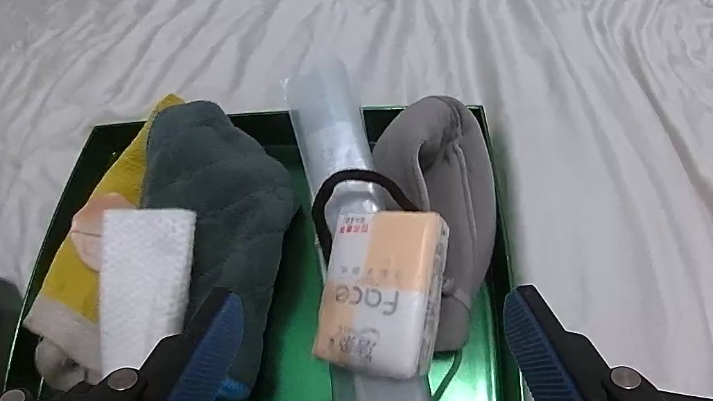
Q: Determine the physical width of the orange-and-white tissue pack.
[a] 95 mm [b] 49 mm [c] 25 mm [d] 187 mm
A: [b] 49 mm
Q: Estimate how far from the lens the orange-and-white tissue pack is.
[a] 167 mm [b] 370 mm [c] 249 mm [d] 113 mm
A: [a] 167 mm
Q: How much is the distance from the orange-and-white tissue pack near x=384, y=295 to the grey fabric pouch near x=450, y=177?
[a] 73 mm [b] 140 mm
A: [a] 73 mm
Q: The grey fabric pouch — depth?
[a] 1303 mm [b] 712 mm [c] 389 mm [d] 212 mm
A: [d] 212 mm
